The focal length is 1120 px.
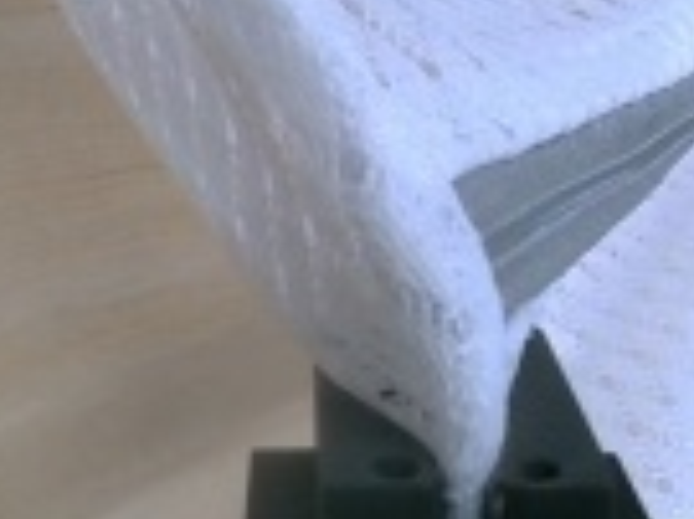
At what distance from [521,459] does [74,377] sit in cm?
9.0

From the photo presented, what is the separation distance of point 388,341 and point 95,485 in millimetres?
77

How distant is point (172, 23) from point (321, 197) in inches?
1.20

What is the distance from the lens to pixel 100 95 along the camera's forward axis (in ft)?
0.567

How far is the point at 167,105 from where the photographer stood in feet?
0.415

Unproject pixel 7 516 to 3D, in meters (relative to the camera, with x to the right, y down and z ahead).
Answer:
(-0.045, 0.034, 0.144)

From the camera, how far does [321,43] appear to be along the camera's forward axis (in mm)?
102

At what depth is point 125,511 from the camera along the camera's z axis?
0.522 feet

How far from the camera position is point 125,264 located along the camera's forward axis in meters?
0.169

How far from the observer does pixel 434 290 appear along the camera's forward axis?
0.305 feet

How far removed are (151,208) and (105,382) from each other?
0.099ft

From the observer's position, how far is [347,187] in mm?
99

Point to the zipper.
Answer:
(624,141)

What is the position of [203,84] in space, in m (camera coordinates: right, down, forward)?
(-0.015, -0.018, 0.119)

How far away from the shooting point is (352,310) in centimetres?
9.8
